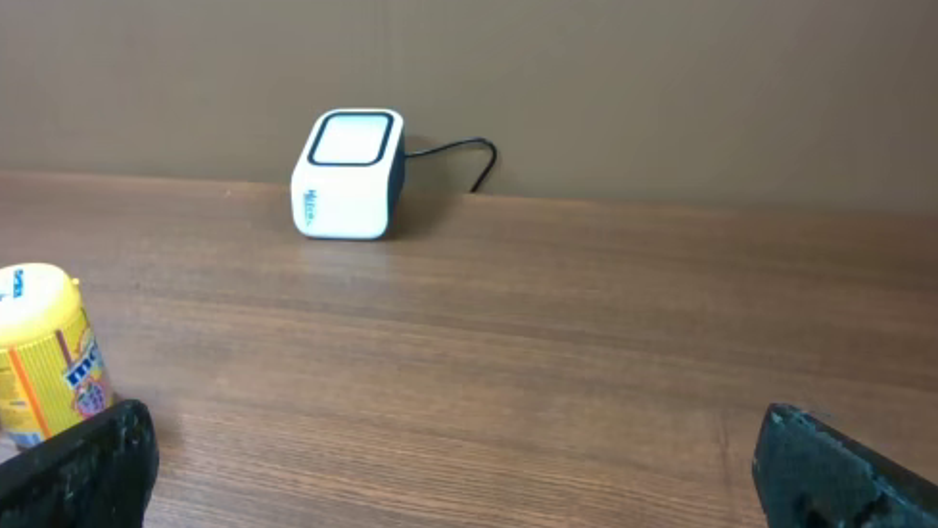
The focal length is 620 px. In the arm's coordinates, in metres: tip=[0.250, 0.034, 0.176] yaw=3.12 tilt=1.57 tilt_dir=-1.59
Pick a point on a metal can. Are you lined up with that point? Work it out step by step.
Metal can: at (16, 312)
Spot straight below the gripper: below the image
Error right in the image ≈ -0.231 m
Error up in the image ≈ 0.190 m
Image right, in the arm's axes = (cos(yaw), sin(yaw)) = (cos(3.12), sin(3.12)) = (-1.000, 0.022)
Image up, in the arm's axes = (-sin(yaw), cos(yaw)) = (-0.022, -1.000)
Move = error right · image right + error up · image up = -0.231 · (-1.000, 0.022) + 0.190 · (-0.022, -1.000) = (0.227, -0.195) m
New position = tip + move = (0.250, 0.034) + (0.227, -0.195) = (0.477, -0.161) m
Length of the move = √(0.227² + (-0.195)²) = 0.299 m
Lined up (within 0.02 m)? 0.299 ≥ 0.02, so no
